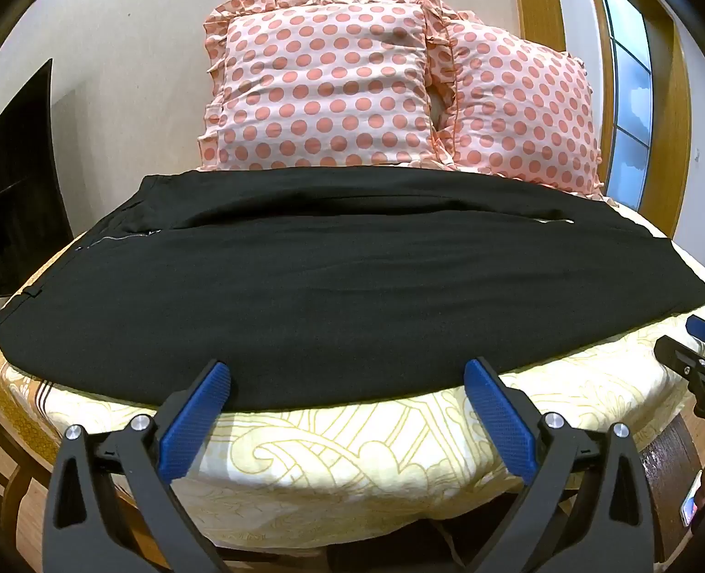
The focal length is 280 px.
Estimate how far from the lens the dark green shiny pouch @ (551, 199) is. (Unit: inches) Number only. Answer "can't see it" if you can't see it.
can't see it

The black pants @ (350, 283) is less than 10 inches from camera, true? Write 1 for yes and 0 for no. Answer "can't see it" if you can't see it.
1

